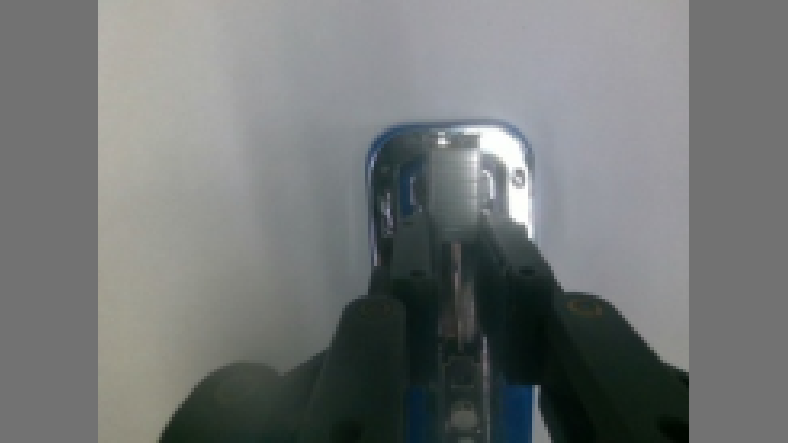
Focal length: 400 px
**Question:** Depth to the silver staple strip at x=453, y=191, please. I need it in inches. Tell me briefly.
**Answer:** That's 4 in.

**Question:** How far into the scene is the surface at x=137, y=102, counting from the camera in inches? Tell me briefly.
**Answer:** The camera is 6 in from the surface at x=137, y=102.

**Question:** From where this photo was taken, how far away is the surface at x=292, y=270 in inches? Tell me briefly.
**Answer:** The camera is 6 in from the surface at x=292, y=270.

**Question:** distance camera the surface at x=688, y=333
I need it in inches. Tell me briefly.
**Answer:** Looks like 5 in.

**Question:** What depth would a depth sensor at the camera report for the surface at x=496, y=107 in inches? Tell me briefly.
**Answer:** Around 6 in.

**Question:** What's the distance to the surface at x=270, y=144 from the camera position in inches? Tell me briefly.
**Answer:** The depth is 6 in.

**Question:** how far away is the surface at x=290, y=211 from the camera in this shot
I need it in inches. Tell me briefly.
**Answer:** 6 in, roughly.

